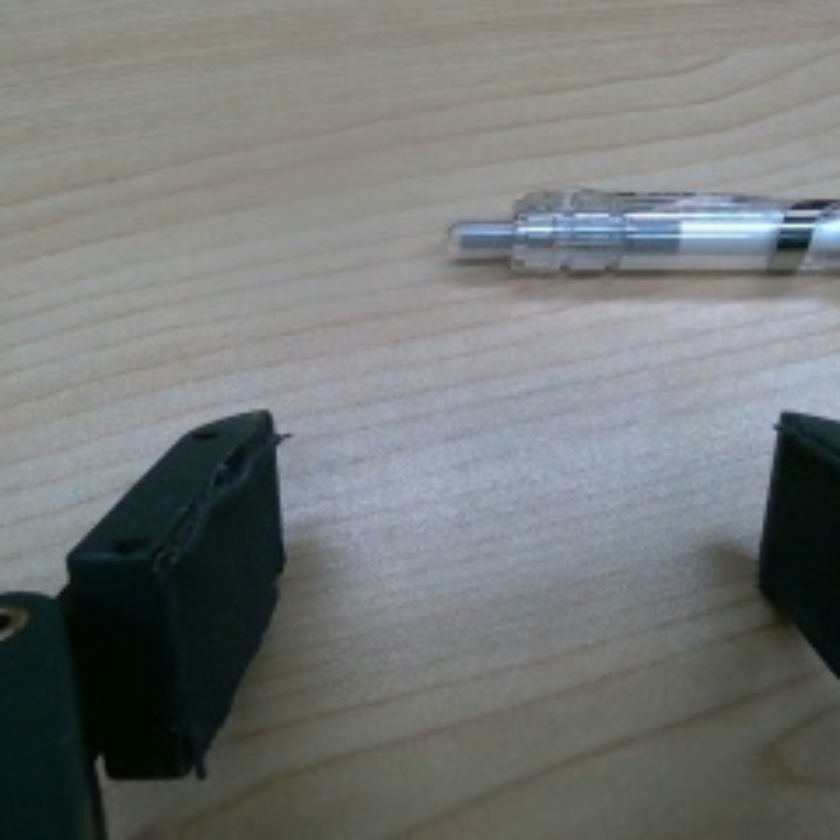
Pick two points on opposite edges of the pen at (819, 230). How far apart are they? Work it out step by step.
Real span ~ 1.1 cm
Edge pixels: (819, 201), (819, 271)
Span in pixels = 271 - 201 = 70 px
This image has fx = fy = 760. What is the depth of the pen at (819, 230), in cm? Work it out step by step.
Distance = focal length * real span / span in pixels = 760 * 1.1 / 70 = 11.9 cm
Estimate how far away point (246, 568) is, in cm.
7.9
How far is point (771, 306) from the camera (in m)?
0.128
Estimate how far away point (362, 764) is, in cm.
9.3
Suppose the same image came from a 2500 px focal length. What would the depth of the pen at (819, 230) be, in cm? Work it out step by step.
Distance = focal length * real span / span in pixels = 2500 * 1.1 / 70 = 39.3 cm
